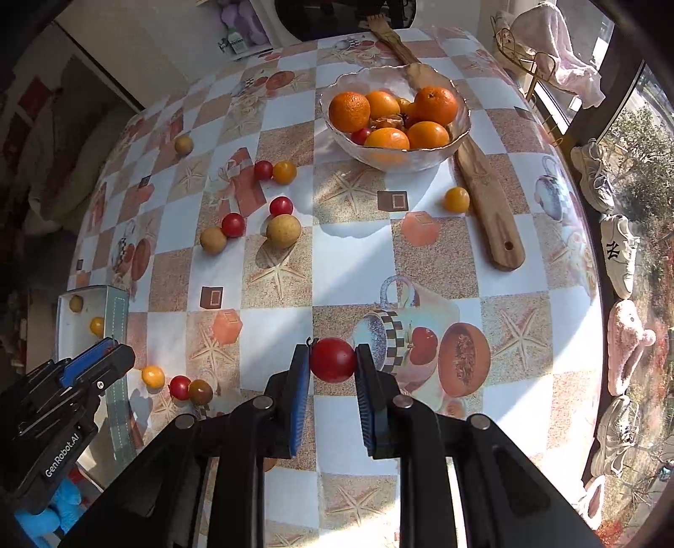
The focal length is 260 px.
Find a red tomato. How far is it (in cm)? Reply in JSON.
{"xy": [333, 362], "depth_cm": 10.6}
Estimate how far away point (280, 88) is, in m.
0.26
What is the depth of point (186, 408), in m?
0.20
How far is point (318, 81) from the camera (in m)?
0.25
